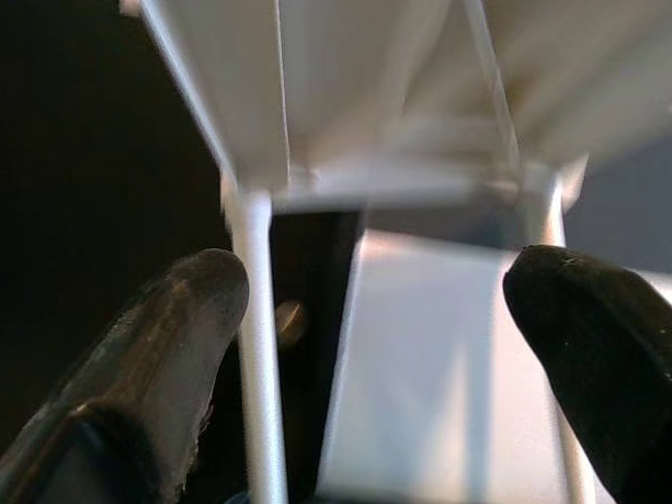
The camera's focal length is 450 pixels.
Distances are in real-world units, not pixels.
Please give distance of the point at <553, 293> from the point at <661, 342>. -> ~0.023 meters.
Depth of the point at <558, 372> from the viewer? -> ~0.086 meters.
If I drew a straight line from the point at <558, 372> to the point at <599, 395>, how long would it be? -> ~0.014 meters.
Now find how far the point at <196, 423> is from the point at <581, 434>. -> ~0.071 meters.
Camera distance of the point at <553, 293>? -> ~0.083 meters.
